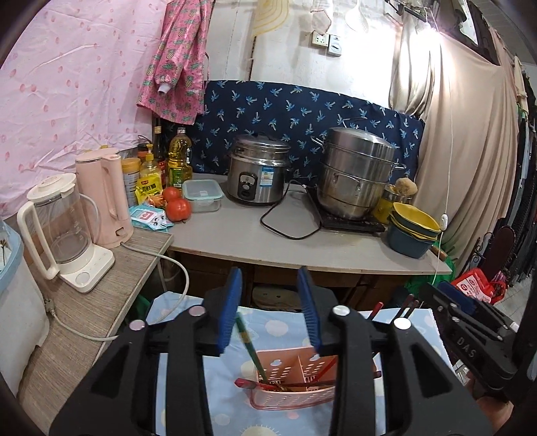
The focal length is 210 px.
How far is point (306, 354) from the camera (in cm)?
23.8
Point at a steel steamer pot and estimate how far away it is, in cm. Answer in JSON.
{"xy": [355, 174], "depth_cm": 65.9}
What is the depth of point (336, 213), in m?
0.753
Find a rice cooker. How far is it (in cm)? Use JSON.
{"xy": [256, 174], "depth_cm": 75.2}
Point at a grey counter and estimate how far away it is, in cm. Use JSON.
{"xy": [302, 248], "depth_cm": 62.7}
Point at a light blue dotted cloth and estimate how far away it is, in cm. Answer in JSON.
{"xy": [279, 328], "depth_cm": 39.7}
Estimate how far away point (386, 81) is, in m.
0.869
